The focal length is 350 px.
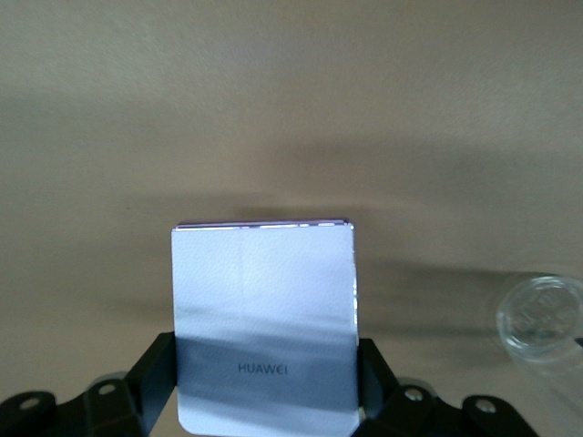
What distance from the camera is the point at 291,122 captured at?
7.72 inches

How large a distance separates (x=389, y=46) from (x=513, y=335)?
201 millimetres

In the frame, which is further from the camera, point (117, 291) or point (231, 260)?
point (117, 291)

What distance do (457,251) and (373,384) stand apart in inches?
5.06

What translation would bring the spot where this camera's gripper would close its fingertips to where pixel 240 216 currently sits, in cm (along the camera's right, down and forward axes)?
(-2.1, -6.2, 4.8)

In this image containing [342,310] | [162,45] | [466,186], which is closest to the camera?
[342,310]

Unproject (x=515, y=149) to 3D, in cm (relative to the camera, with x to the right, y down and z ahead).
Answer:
(12.6, -4.0, 20.0)

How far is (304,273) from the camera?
0.435 ft

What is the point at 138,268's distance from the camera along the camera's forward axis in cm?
22.2

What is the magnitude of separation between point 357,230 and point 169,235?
4.51 inches

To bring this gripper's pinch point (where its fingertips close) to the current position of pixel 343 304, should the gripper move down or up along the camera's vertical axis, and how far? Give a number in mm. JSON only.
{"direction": "up", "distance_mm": 28}

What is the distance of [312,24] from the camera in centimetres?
18.2

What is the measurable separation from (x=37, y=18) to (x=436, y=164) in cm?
22.9

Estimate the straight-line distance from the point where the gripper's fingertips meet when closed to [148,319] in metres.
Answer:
0.11

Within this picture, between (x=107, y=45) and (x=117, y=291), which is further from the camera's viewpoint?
(x=117, y=291)

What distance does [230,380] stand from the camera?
13.7 cm

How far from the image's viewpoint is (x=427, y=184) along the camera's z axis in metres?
0.21

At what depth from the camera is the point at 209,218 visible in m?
0.21

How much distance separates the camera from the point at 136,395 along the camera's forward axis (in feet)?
0.38

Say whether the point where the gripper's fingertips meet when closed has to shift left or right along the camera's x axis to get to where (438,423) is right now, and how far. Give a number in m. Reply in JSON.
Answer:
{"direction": "right", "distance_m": 0.053}

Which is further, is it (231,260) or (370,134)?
(370,134)

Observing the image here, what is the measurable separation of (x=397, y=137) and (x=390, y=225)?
0.05 m

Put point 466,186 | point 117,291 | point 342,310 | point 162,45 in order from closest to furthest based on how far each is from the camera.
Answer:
1. point 342,310
2. point 162,45
3. point 466,186
4. point 117,291

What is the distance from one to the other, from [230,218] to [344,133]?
8.3 cm

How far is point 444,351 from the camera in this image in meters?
0.24

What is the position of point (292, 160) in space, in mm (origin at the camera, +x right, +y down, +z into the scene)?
(-1, -34, 202)

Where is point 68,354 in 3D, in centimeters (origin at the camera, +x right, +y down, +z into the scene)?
(-15.5, 9.3, 24.1)
